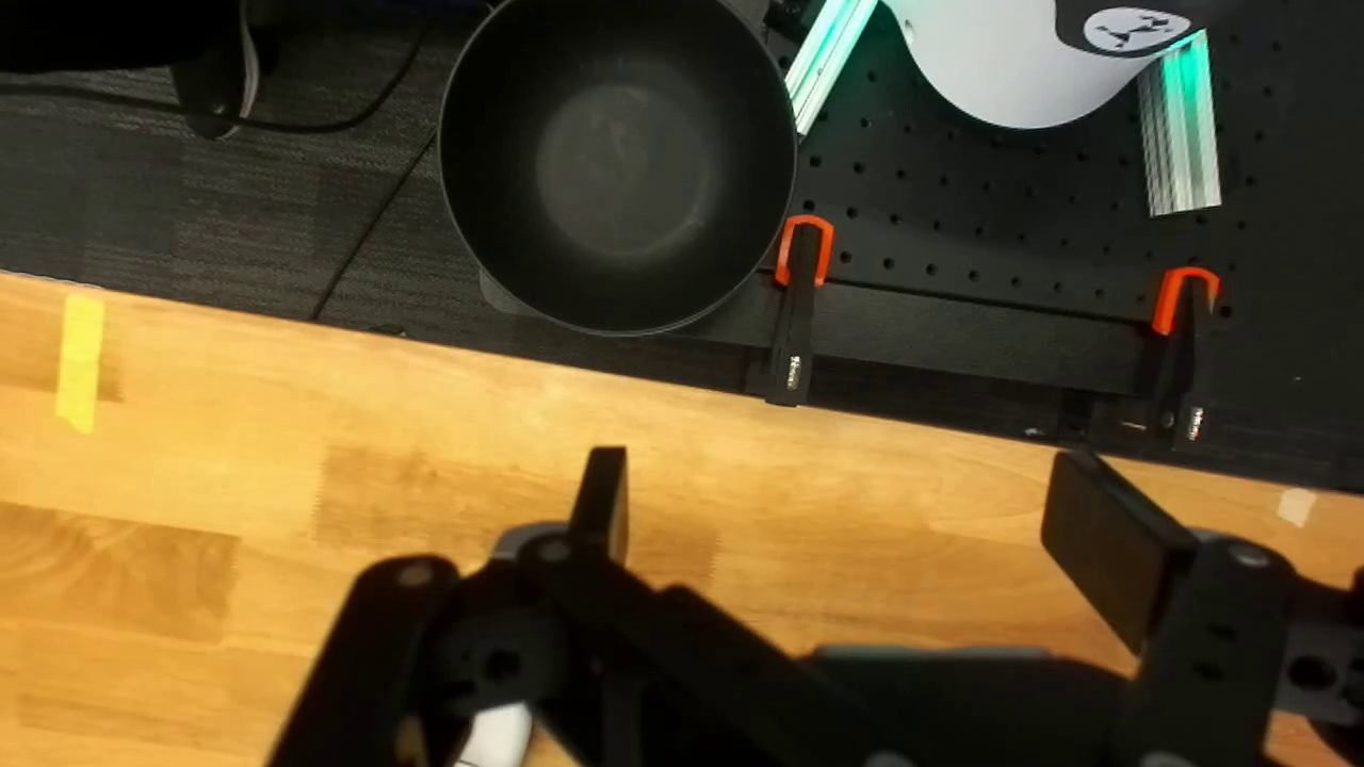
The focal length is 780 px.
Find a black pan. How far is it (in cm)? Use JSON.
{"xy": [618, 126], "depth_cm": 48.9}
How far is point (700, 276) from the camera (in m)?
0.48
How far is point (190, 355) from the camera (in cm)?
52.0
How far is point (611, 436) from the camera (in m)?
0.53
